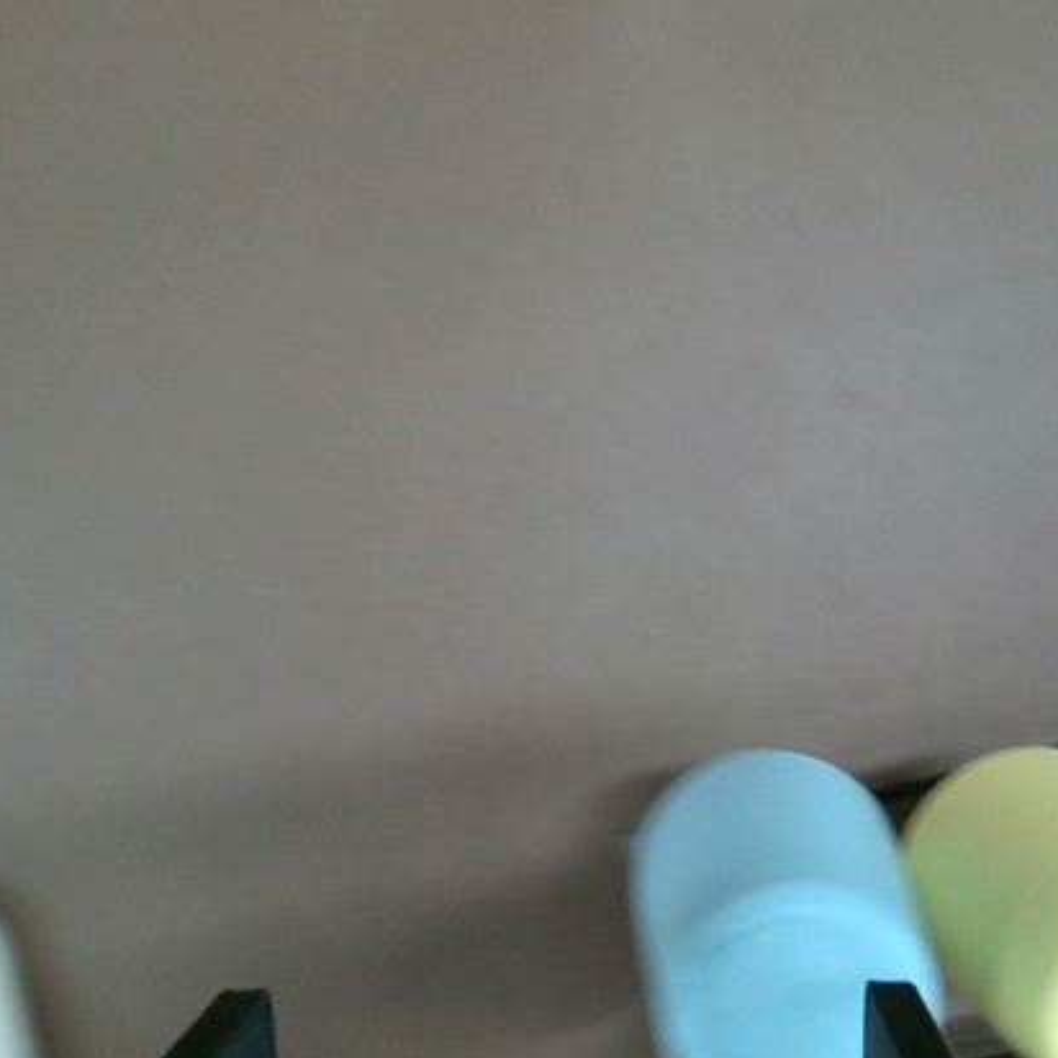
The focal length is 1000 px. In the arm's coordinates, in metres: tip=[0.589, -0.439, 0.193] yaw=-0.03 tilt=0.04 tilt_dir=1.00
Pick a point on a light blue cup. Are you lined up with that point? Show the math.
Light blue cup: pixel (774, 936)
Going straight down, the gripper lands at: (599, 767)
Error right in the image ≈ 0.041 m
Error up in the image ≈ -0.008 m
Image right, in the arm's axes = (cos(yaw), sin(yaw)) = (cos(-0.03), sin(-0.03)) = (1.000, -0.030)
Image up, in the arm's axes = (-sin(yaw), cos(yaw)) = (0.030, 1.000)
Move = error right · image right + error up · image up = 0.041 · (1.000, -0.030) + (-0.008) · (0.030, 1.000) = (0.041, -0.009) m
New position = tip + move = (0.589, -0.439) + (0.041, -0.009) = (0.630, -0.448) m
Distance to move = √(0.041² + (-0.009)²) = 0.042 m
Lined up (within 0.02 m)? 0.042 ≥ 0.02, so no
